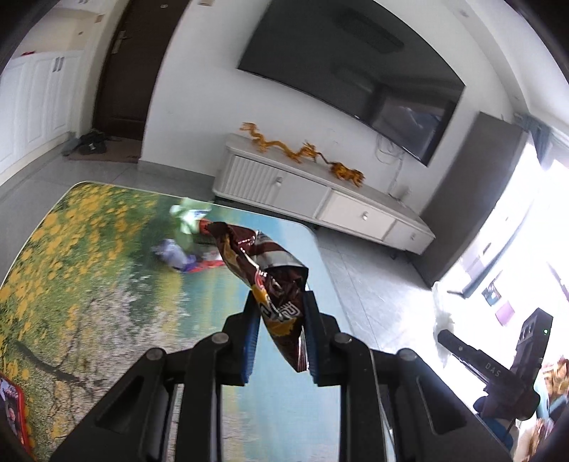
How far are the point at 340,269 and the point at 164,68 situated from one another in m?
1.687

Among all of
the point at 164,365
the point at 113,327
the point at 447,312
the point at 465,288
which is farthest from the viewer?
the point at 465,288

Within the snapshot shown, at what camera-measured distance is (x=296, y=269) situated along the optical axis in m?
0.117

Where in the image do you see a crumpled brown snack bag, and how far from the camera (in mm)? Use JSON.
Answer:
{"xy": [265, 273], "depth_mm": 113}

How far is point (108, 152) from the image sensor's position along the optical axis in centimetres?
127.3

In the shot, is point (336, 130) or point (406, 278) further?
point (406, 278)

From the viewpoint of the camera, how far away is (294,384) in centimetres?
22.6

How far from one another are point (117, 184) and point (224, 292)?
130.0 cm

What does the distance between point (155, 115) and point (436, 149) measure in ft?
6.823

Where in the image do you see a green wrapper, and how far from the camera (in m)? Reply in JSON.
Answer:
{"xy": [186, 218], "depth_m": 0.300}

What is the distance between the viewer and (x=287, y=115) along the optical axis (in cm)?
117.5

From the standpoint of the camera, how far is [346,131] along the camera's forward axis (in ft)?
4.209

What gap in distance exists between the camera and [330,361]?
0.227 feet

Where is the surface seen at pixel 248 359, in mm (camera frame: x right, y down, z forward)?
(-13, 45, 73)

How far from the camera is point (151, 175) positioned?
1.276 metres

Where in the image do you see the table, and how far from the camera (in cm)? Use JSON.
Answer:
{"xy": [142, 320], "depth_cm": 21.1}

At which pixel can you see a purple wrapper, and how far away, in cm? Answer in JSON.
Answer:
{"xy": [174, 250], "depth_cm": 27.9}

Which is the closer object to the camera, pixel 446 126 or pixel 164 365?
pixel 164 365

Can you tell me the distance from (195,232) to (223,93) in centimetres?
112.1

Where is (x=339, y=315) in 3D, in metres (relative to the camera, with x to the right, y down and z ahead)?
(0.098, 0.129, 0.346)

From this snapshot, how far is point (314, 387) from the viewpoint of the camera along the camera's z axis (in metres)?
0.230
